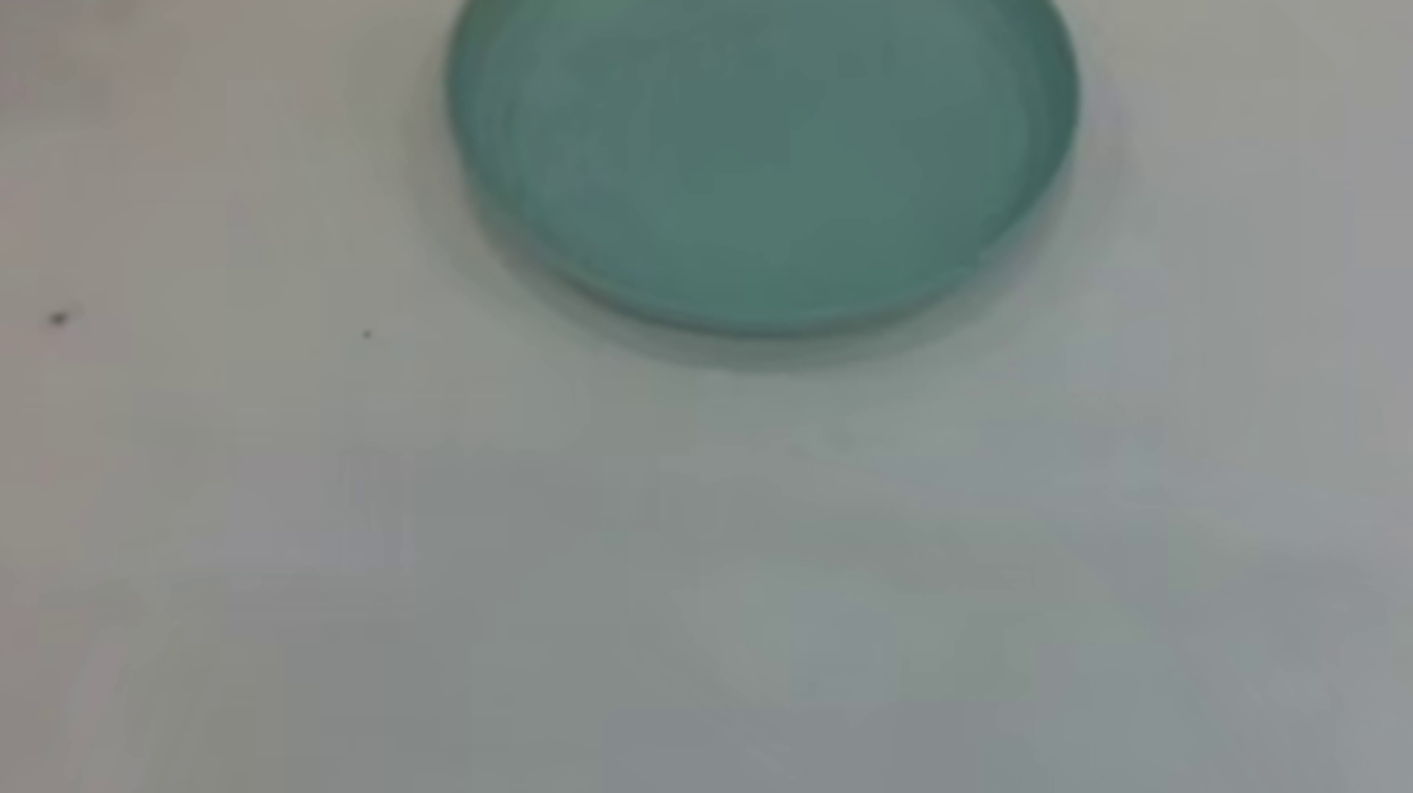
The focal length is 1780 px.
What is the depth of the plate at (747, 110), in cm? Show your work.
Real size ≈ 19.9 cm
Opposite edges: (450, 113), (1076, 113)
Apparent size = 1076 - 450 = 626 px
Depth = focal length * real size / apparent size = 1780 * 19.9 / 626 = 56.6 cm
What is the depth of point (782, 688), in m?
0.481
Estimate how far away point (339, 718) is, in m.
0.474
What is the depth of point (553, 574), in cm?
49.8
